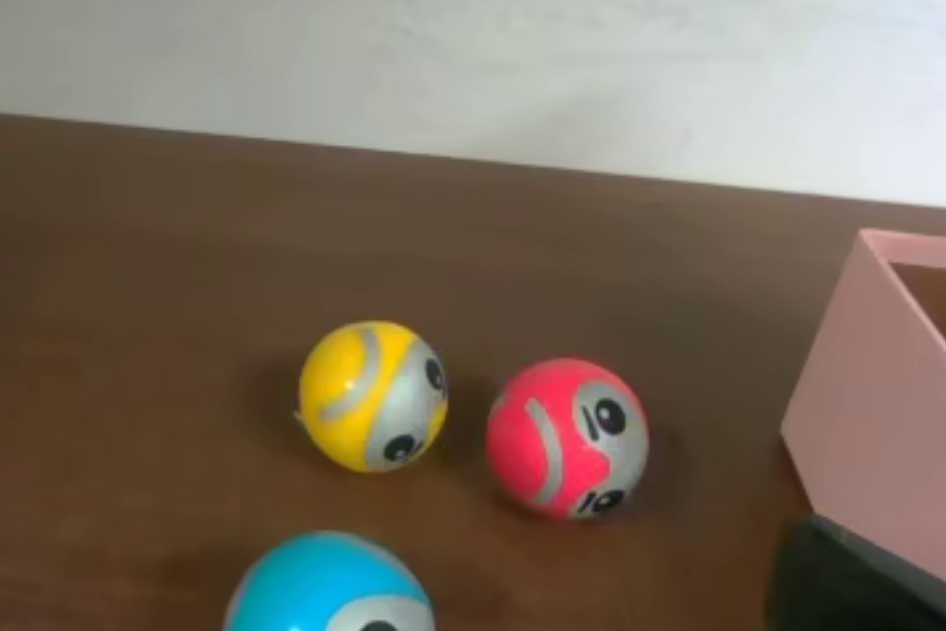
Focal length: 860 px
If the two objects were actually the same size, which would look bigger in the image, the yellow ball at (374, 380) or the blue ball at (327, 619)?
the blue ball
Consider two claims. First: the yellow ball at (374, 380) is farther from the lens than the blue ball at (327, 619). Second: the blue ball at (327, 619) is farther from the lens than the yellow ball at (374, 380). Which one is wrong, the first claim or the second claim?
the second claim
